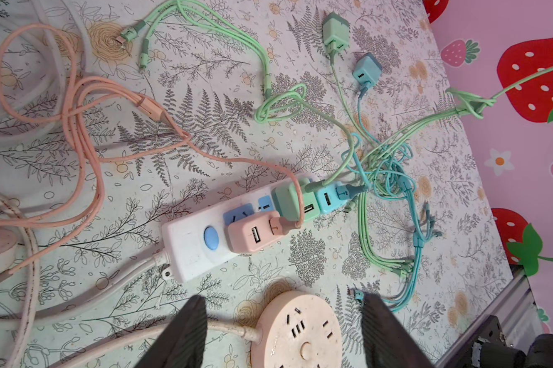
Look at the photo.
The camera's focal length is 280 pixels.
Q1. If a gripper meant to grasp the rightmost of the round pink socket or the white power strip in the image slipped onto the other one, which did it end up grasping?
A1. the white power strip

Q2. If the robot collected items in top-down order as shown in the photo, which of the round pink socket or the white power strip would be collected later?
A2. the round pink socket

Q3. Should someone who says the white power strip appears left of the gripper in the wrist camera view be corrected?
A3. no

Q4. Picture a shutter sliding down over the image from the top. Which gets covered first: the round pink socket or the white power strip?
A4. the white power strip

